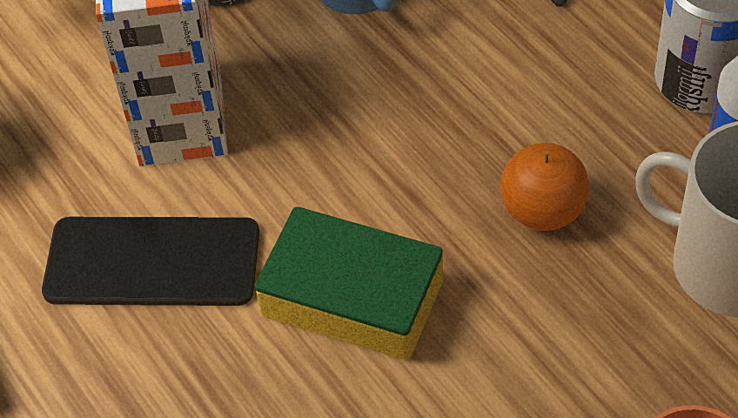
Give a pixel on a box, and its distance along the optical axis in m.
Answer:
[166, 77], 1.100 m

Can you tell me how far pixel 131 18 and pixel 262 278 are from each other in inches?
7.77

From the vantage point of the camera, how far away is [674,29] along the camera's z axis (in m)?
1.125

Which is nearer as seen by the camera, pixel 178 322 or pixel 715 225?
pixel 715 225

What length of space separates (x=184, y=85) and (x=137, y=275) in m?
0.140

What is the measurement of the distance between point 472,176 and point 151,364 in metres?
0.275

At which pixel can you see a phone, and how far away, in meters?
(151, 260), 1.117 meters

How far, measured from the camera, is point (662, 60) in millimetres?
1164

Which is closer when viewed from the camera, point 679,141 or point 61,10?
point 679,141

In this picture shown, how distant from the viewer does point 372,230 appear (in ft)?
3.557

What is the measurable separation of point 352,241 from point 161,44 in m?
0.190

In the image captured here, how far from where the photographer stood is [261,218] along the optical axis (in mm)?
1144

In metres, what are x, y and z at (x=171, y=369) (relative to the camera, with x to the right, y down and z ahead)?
(-0.136, 0.111, 1.072)

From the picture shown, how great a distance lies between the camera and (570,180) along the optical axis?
3.555 ft

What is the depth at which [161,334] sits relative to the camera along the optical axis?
1089 millimetres

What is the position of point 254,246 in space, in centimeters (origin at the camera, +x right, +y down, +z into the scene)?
(-8.3, 2.7, 112.0)

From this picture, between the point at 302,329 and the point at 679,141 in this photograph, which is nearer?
the point at 302,329

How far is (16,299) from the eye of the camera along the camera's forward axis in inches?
43.85

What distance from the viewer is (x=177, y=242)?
3.692ft
